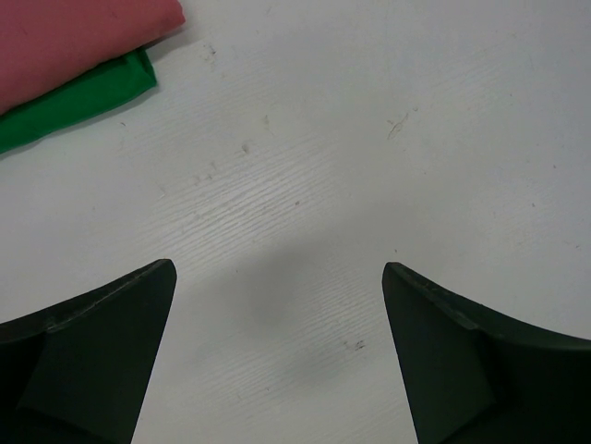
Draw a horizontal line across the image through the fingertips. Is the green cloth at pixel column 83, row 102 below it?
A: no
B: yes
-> A
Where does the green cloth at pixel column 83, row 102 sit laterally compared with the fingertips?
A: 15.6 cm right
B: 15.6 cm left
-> B
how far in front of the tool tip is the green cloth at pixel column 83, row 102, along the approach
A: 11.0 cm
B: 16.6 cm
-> B
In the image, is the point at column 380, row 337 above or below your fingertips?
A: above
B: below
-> B
